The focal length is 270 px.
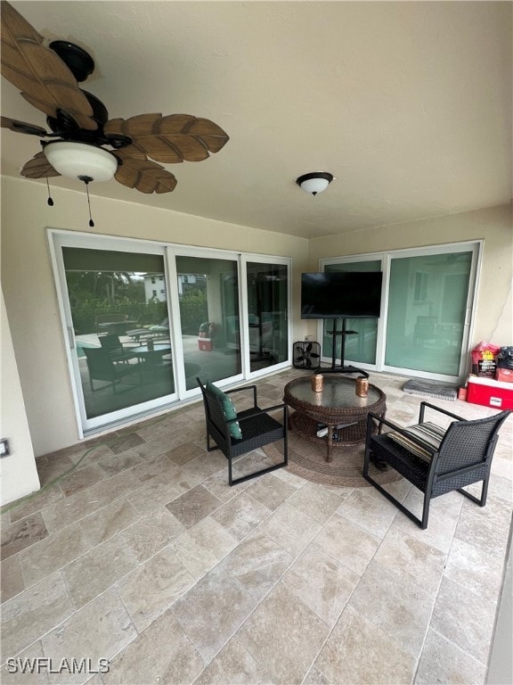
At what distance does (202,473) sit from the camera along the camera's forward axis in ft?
7.88

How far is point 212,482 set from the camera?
2.28 meters

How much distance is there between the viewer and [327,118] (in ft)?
5.29

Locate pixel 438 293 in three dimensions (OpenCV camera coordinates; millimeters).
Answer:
(2800, -746, 4195)

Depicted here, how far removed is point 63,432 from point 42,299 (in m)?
1.36

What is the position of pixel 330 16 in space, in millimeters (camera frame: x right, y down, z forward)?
(276, -1208, 1013)

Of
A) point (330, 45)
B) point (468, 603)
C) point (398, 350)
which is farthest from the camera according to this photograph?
point (398, 350)

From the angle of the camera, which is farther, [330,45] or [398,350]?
[398,350]

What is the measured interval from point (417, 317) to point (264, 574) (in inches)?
167

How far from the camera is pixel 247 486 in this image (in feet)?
7.28

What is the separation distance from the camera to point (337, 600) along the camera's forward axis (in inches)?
54.9

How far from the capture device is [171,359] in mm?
3672

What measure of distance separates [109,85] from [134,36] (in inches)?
13.7

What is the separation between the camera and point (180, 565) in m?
1.60

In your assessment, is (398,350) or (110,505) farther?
(398,350)

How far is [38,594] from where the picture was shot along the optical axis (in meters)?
1.47

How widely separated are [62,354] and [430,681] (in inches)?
132

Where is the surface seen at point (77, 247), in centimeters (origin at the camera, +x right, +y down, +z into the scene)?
(-181, -96, 277)

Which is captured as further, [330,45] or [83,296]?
[83,296]

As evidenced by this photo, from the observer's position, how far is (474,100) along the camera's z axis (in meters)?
1.49

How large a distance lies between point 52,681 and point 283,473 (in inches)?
65.7

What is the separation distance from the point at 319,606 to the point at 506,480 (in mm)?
1942

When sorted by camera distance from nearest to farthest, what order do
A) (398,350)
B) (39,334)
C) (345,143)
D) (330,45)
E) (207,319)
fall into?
(330,45), (345,143), (39,334), (207,319), (398,350)
